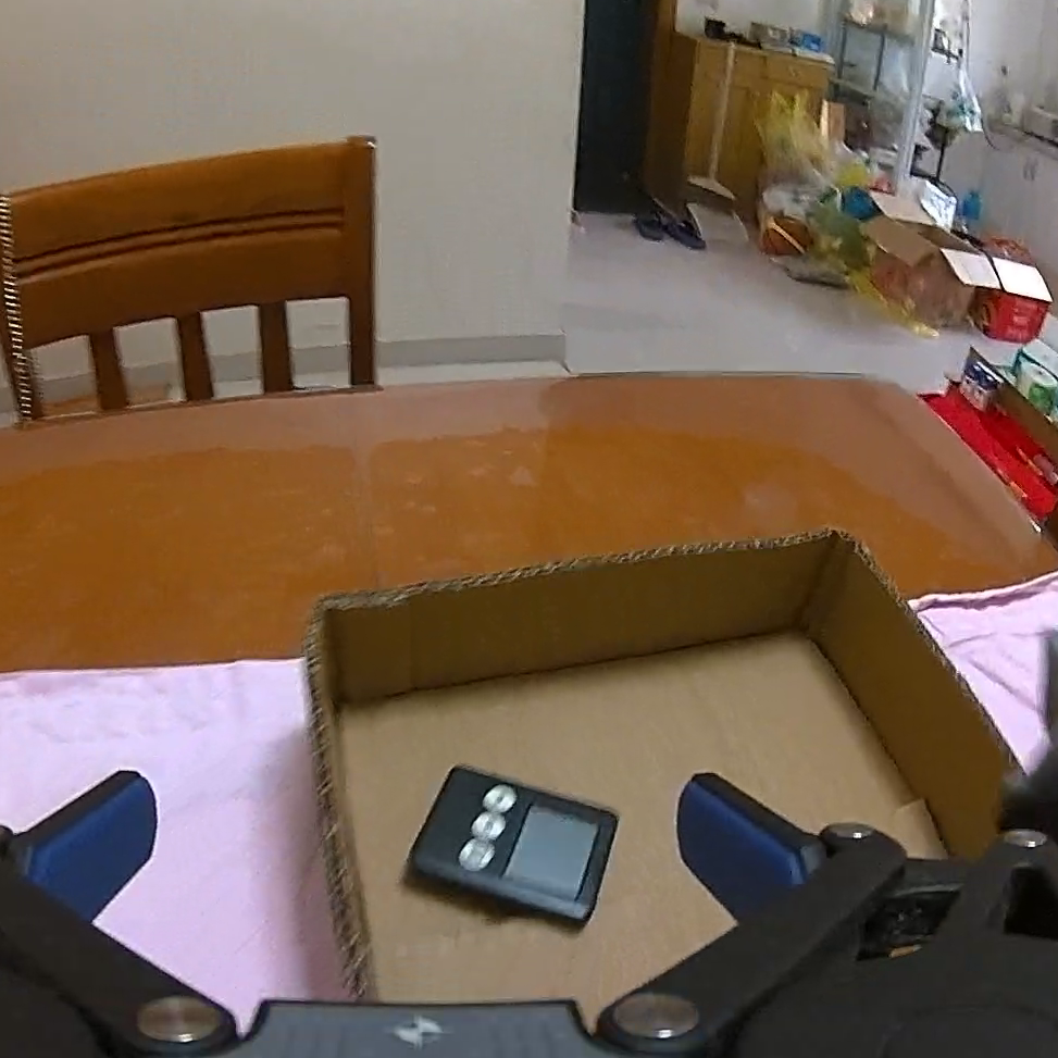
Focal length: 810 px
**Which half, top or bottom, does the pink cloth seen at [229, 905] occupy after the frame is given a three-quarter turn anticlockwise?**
top

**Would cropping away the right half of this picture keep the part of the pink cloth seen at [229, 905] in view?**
yes

